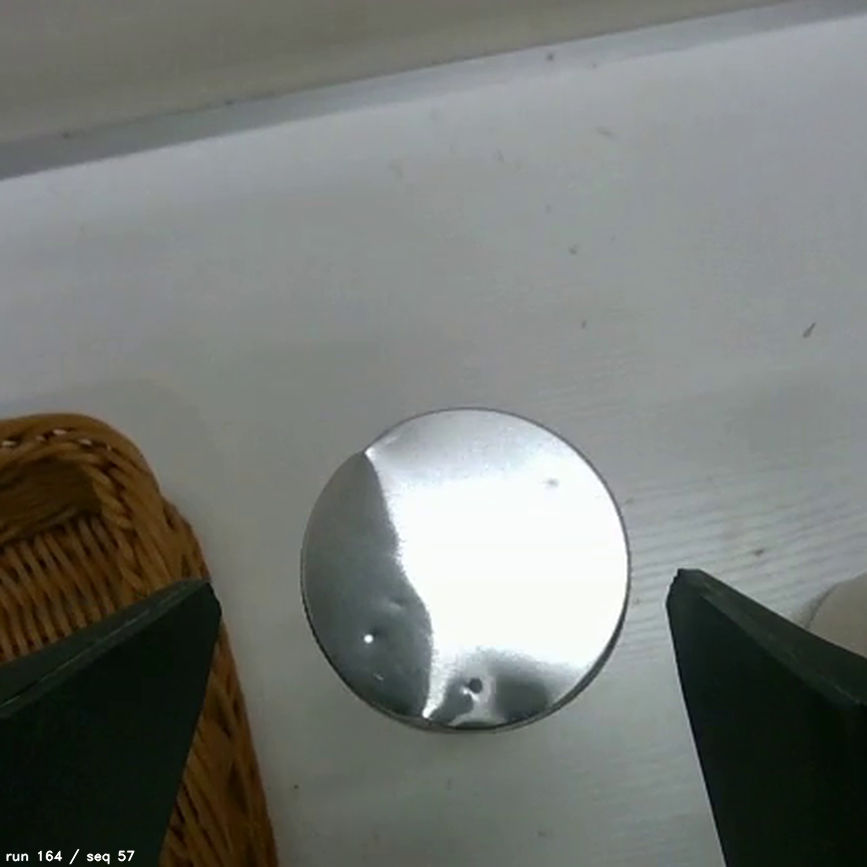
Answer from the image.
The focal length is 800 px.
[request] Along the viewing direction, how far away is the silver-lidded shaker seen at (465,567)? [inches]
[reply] Roughly 5.4in.
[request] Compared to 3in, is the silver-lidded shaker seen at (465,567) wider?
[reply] No.
